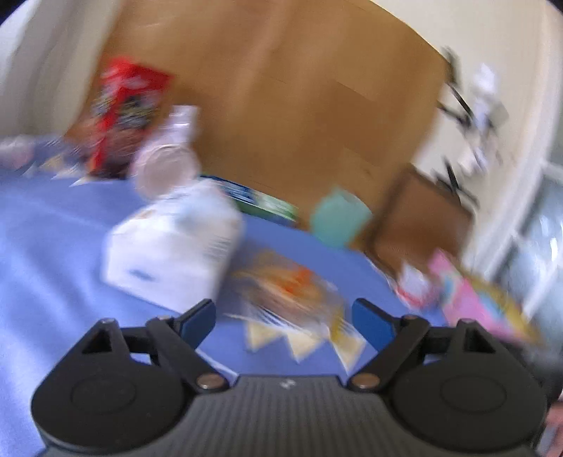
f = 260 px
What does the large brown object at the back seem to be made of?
Cardboard, by the look of it
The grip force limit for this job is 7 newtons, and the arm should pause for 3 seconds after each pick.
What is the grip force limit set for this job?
The grip force limit is 7 newtons.
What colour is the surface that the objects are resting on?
Blue
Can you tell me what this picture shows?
A blurry close-up view from a gripper with two black fingertips, facing a blue surface with a white package, an orange-brown packet and other items in front of a large brown box-like object.
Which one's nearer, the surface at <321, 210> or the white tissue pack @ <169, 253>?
The white tissue pack @ <169, 253>.
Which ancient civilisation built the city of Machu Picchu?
The Inca
